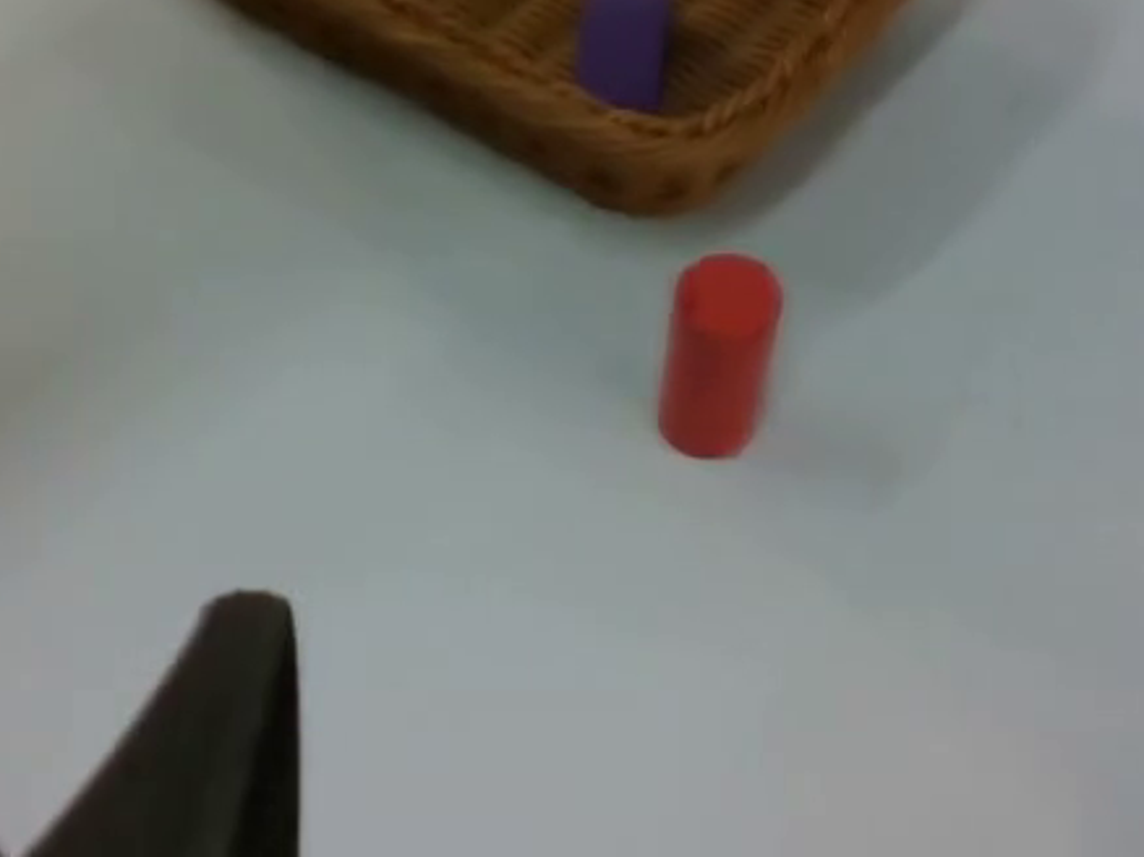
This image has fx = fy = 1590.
Q: For a close-range photo scan at the same distance, which of the red cylinder at pixel (719, 356) or the basket at pixel (346, 1) would take more shots to cover completely?
(A) the basket
(B) the red cylinder
A: (A)
Q: Sliding the basket at pixel (346, 1) straight sideways out of the frame, which way is the longer trip, left or right?
(A) left
(B) right
A: (B)
Q: Which should you avoid if you want the smaller object, the red cylinder at pixel (719, 356) or the basket at pixel (346, 1)?
(A) the red cylinder
(B) the basket
A: (B)
